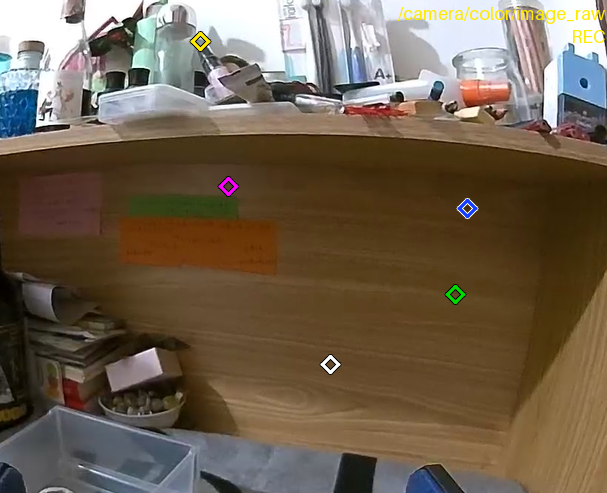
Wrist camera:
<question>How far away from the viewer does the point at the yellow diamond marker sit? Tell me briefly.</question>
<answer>Somewhere near 539 millimetres.</answer>
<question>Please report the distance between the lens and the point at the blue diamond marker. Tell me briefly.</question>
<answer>Somewhere near 497 millimetres.</answer>
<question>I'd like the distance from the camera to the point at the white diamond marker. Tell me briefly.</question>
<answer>Estimated at 535 millimetres.</answer>
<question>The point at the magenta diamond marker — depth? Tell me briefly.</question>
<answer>That's 536 millimetres.</answer>
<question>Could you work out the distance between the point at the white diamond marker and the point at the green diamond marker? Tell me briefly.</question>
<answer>Looks like 171 millimetres.</answer>
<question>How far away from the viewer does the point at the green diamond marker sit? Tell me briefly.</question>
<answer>507 millimetres.</answer>
